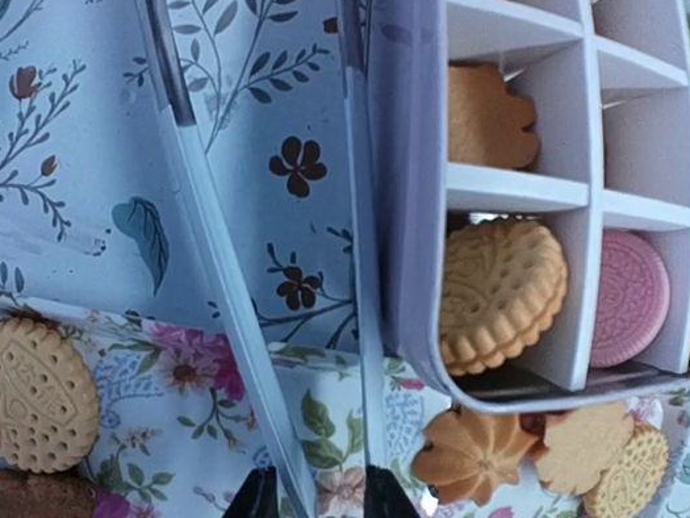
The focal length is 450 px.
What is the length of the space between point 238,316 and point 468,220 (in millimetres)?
65

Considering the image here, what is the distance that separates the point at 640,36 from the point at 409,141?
10.8cm

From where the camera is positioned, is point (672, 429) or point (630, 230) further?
point (672, 429)

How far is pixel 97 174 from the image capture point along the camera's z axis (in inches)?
4.57

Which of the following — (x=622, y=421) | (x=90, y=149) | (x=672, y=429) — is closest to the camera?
(x=90, y=149)

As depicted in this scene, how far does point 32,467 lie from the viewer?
101mm

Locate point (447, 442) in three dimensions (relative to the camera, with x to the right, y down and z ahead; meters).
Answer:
(0.033, 0.058, 0.133)

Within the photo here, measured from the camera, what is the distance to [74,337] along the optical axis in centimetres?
11.4

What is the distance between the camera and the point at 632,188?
0.129 meters

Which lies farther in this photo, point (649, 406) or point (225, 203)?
point (649, 406)

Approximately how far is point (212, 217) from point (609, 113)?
0.140 m

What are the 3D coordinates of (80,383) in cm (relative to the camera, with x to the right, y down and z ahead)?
(-7.3, 3.5, 10.6)

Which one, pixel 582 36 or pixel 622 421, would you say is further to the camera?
pixel 622 421

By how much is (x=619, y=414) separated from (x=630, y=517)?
0.218 ft

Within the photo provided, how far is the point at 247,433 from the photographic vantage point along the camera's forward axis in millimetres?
126

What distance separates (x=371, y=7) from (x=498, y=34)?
4.4 centimetres

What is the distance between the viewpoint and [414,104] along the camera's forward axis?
0.086 m

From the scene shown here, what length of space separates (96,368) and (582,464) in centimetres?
16.9

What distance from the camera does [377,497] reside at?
0.079m

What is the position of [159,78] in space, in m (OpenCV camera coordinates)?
(-0.053, -0.053, 0.115)

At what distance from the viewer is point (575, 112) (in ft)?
0.325

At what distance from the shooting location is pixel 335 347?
13.3 centimetres

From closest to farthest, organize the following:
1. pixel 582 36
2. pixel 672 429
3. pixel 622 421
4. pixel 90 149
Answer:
pixel 582 36 → pixel 90 149 → pixel 622 421 → pixel 672 429
